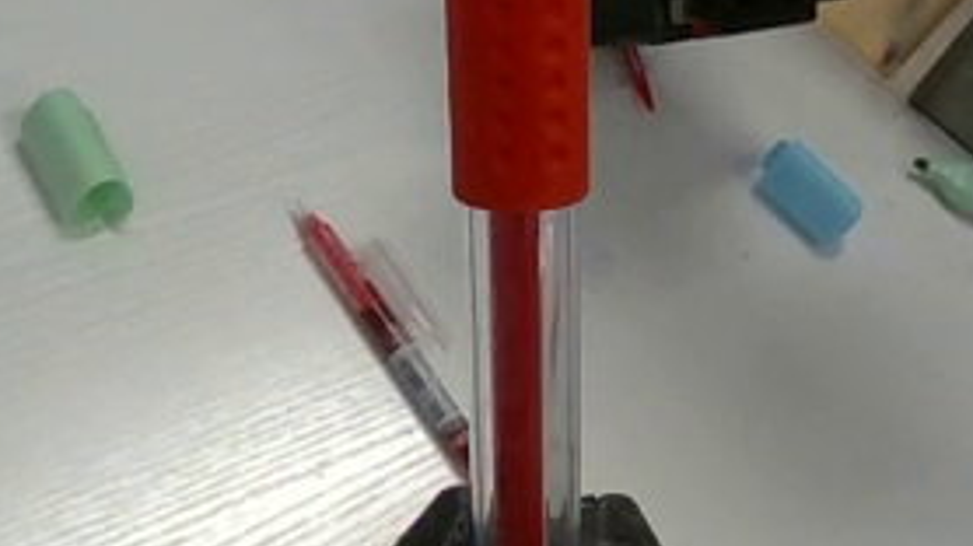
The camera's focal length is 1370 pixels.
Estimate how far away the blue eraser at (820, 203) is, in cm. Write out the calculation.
Actual span ≈ 4.3 cm
Edges: (767, 158), (849, 229)
Apparent span = √((849 − 767)² + (229 − 158)²) = 108 px
Depth = focal length × actual span ÷ apparent span = 1370 × 4.3 ÷ 108 = 54.5 cm
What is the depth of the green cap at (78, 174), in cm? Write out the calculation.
Actual span ≈ 4.4 cm
Edges: (39, 96), (103, 224)
Apparent span = √((103 − 39)² + (224 − 96)²) = 143 px
Depth = focal length × actual span ÷ apparent span = 1370 × 4.4 ÷ 143 = 42.2 cm
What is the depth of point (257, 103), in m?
0.48
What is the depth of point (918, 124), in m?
0.60
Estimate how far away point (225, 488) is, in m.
0.41
